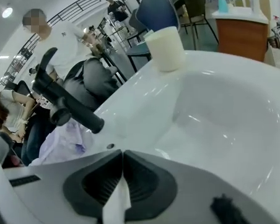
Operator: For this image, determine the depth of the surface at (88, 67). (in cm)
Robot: 42.9 cm
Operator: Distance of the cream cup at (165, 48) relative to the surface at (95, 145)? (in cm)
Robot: 27.6 cm
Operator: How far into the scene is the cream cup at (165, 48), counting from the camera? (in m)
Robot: 0.181 m
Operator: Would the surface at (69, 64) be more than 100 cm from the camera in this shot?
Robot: No
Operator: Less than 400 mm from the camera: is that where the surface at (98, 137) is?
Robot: Yes
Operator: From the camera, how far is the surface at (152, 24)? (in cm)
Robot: 66.1 cm
